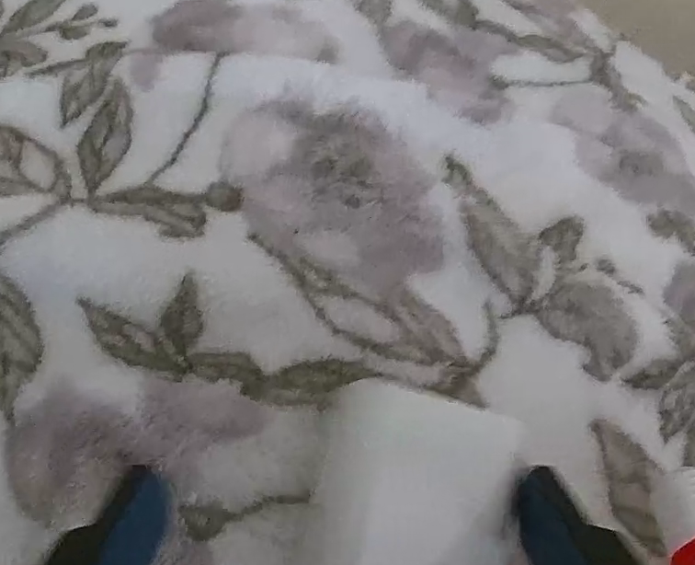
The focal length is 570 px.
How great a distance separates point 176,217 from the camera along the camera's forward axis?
148mm

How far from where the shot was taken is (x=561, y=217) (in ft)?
0.594

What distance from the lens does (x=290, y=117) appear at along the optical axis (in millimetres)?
172

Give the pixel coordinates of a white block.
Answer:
(417, 500)

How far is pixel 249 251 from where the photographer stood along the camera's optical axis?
147 millimetres

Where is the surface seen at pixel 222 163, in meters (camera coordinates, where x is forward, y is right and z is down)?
(0.160, -0.036, -0.035)

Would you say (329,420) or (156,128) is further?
(156,128)

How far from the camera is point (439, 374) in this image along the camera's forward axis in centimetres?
14.5

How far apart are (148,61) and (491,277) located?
0.424 feet

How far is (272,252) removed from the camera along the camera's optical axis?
149mm

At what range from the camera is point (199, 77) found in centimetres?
16.9

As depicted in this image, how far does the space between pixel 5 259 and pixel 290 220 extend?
0.257 feet

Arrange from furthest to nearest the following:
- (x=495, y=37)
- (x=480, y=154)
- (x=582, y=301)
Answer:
(x=495, y=37)
(x=480, y=154)
(x=582, y=301)

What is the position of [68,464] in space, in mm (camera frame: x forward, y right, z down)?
(114, -64, 41)

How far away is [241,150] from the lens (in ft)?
0.538

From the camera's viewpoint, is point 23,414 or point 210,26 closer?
point 23,414

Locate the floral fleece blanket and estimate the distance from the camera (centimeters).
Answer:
(155, 210), 14.8 centimeters

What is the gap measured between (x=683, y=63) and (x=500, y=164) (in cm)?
20.8

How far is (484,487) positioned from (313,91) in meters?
0.132
